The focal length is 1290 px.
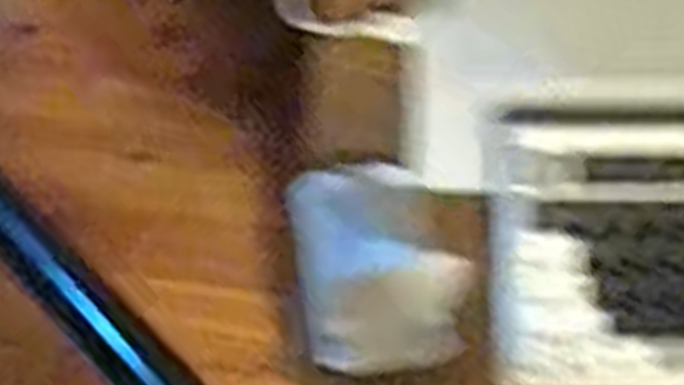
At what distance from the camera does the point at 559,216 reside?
70.6 cm

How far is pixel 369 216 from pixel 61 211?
91.2 centimetres

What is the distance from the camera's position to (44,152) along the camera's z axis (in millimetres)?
1541

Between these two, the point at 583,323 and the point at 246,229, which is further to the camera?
the point at 246,229

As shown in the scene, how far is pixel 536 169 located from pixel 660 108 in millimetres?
76

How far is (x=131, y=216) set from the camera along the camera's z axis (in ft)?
5.057

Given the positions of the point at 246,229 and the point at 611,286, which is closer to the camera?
the point at 611,286

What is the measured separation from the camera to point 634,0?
2.329ft

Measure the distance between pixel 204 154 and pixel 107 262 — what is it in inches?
7.21

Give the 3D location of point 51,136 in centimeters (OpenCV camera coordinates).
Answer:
(-35.0, -6.6, 153.7)

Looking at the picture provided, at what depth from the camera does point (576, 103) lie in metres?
0.719

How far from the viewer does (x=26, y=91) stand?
151.5cm

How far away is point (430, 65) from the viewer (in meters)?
0.731

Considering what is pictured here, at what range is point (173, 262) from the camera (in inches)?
60.53

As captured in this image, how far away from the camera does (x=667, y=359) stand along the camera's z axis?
0.724 metres

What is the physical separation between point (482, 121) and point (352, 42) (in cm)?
9.0

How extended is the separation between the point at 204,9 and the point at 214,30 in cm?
2.7

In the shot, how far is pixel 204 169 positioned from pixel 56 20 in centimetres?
24.8

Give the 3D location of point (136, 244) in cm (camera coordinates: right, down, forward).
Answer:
(-24.6, 6.3, 154.6)

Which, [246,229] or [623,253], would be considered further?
[246,229]

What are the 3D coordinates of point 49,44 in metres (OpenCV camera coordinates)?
(-0.345, -0.175, 1.505)
